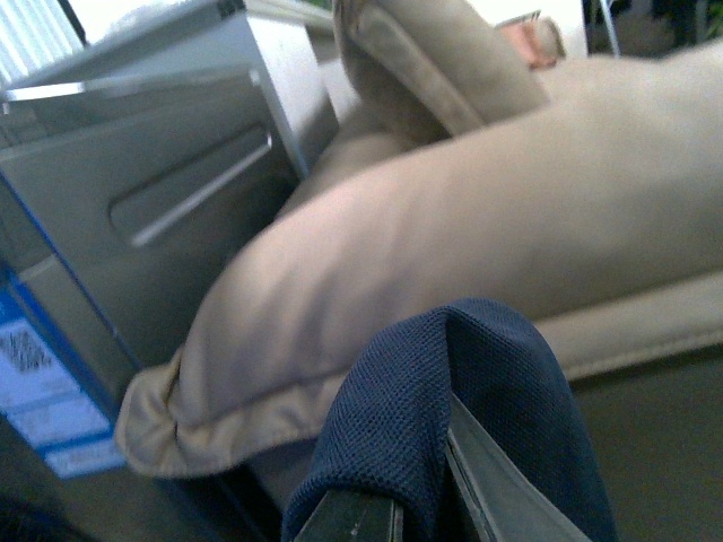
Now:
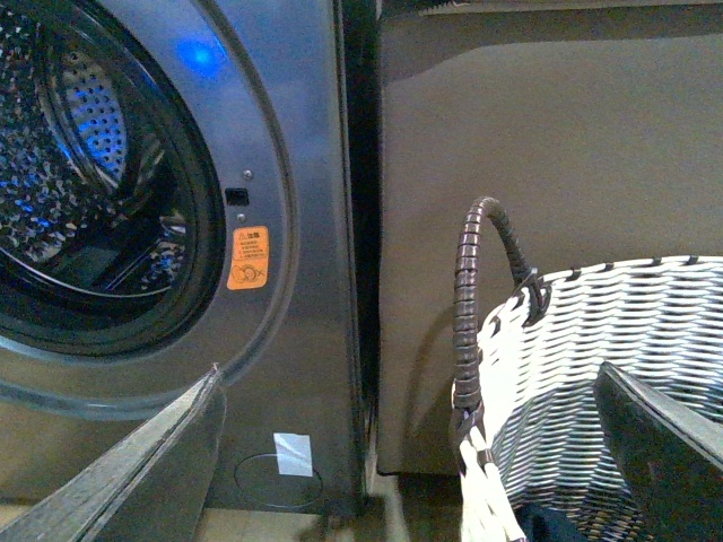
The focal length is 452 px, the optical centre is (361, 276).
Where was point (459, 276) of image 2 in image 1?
out of view
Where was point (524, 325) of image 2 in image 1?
out of view
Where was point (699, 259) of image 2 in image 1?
out of view
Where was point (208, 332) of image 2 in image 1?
out of view
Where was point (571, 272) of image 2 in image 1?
out of view
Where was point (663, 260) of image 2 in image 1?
out of view
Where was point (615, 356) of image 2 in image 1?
out of view
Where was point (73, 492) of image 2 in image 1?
on the gripper
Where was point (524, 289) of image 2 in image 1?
out of view
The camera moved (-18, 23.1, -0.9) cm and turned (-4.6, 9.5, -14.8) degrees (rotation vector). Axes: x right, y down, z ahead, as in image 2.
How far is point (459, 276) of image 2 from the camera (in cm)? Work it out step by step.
Match in image 1: out of view, so can't triangulate
Depth by eye ≈ 20.5 cm
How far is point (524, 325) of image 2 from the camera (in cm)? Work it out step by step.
Match in image 1: out of view, so can't triangulate
Depth by eye ≈ 30.5 cm
